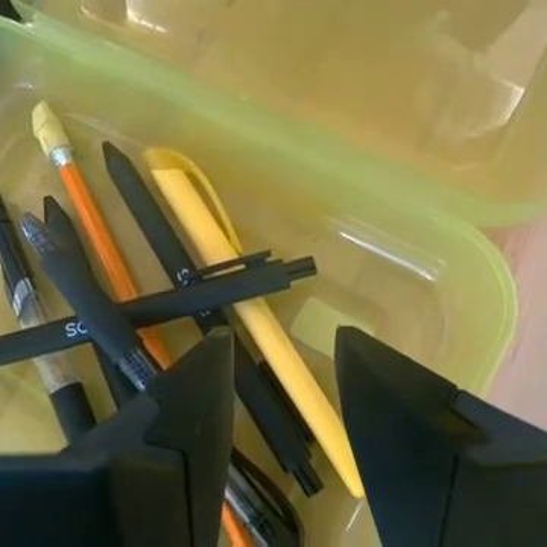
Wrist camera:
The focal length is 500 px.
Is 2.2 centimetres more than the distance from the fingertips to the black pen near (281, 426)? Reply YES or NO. NO
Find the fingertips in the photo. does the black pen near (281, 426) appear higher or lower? lower
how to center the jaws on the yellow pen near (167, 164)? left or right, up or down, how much 3.7 centimetres left / 3.0 centimetres up
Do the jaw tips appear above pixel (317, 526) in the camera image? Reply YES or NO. YES
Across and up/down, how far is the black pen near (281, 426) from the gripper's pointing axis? 0.2 centimetres right / 4.1 centimetres down
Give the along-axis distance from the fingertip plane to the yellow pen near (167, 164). 8.5 centimetres
